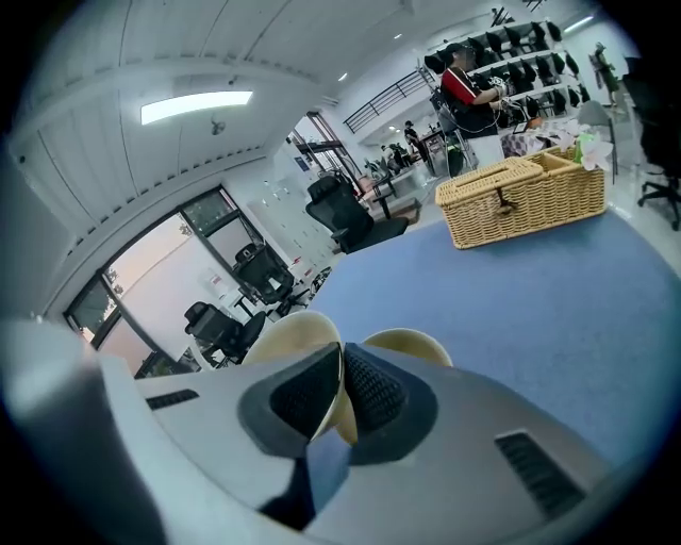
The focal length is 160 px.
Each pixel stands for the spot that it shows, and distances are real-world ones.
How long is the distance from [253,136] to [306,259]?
280.5 cm

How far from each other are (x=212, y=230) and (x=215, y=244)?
0.276 meters

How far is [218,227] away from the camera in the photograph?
259.5cm

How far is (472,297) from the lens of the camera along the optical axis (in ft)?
0.601

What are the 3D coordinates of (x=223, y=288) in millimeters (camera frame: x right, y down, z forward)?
(-1730, 305, 2010)

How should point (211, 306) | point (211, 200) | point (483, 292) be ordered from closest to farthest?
point (483, 292)
point (211, 306)
point (211, 200)

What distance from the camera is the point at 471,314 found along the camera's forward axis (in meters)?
0.167

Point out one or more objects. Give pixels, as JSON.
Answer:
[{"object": "basket", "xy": [520, 196]}]

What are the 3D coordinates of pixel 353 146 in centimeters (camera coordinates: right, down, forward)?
(50.3, -570.8, 646.3)

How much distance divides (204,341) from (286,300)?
1.300 meters

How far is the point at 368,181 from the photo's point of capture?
6.246 metres

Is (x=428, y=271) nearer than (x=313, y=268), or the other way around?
(x=428, y=271)

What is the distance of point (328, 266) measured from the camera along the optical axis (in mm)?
3061

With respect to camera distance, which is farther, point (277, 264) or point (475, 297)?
point (277, 264)

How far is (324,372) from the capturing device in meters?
0.089

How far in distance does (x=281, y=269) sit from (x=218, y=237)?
5.435 ft

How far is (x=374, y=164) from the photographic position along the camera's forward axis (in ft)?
9.238

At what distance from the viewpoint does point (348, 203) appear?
5.141ft
